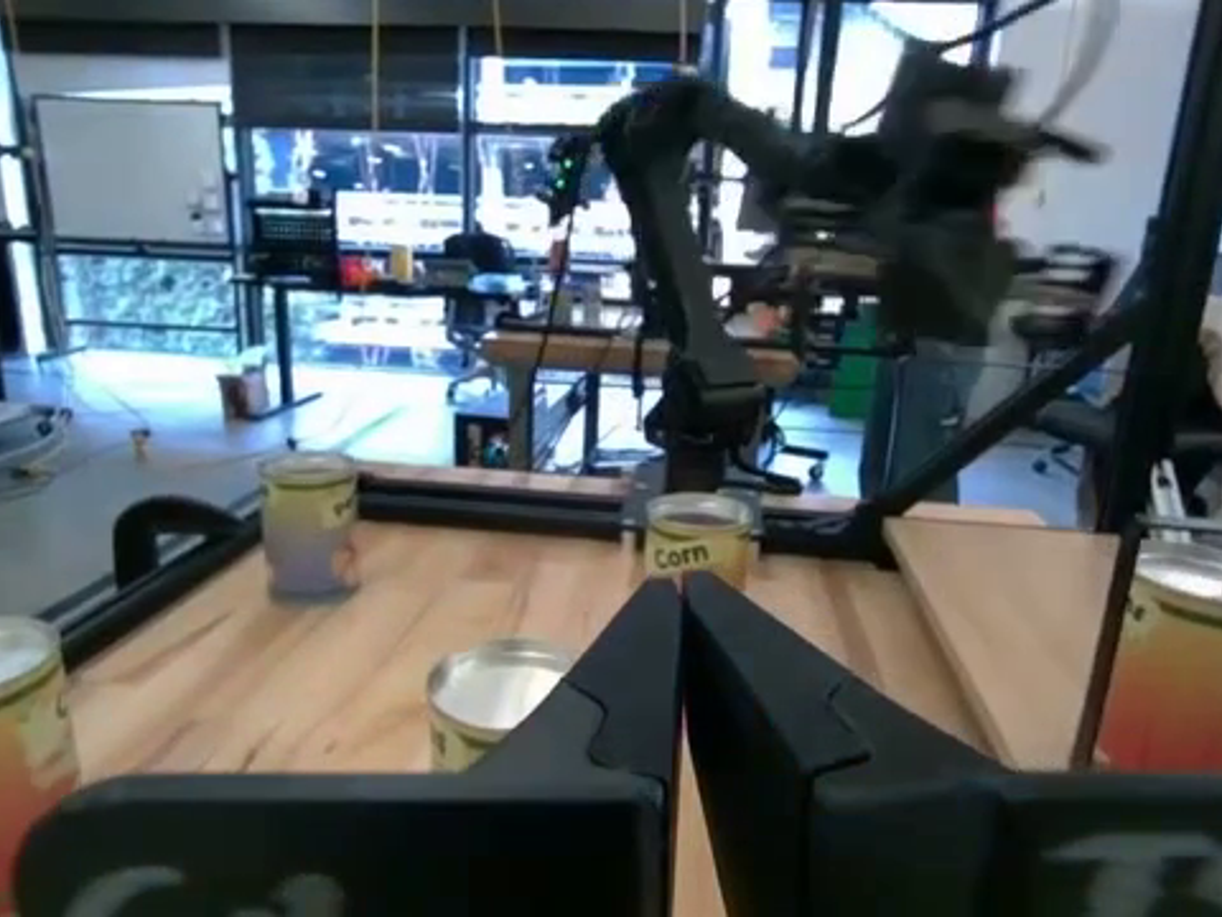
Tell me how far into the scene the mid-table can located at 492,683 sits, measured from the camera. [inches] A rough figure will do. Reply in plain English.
The mid-table can located at 492,683 appears at a camera distance of 12 in.

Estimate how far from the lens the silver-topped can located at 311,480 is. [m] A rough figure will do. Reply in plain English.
The silver-topped can located at 311,480 has a depth from the camera of 0.57 m.

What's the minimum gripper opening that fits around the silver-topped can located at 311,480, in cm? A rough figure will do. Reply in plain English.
The silver-topped can located at 311,480 is approximately 6 cm in width.

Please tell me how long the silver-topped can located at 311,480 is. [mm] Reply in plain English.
A ruler laid along the silver-topped can located at 311,480 would read about 103 mm.

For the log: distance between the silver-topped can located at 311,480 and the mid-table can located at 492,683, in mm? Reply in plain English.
The distance from the silver-topped can located at 311,480 to the mid-table can located at 492,683 is 304 mm.

